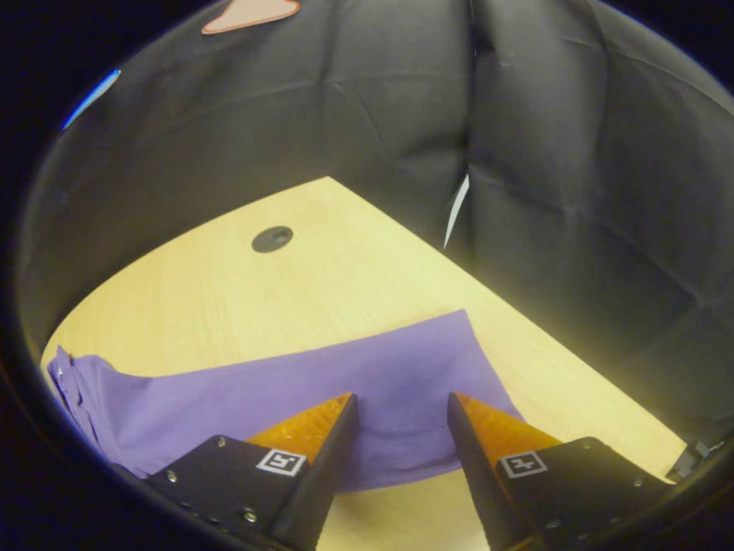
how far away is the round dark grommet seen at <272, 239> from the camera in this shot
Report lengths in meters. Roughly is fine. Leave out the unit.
0.30
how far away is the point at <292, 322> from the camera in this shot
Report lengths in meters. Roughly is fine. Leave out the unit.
0.21
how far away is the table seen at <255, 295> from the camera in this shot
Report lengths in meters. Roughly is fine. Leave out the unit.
0.23
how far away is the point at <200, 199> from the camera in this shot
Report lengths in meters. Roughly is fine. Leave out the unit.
0.34
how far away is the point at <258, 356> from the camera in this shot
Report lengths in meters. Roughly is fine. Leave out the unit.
0.18
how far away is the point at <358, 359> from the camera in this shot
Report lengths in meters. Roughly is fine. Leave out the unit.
0.16
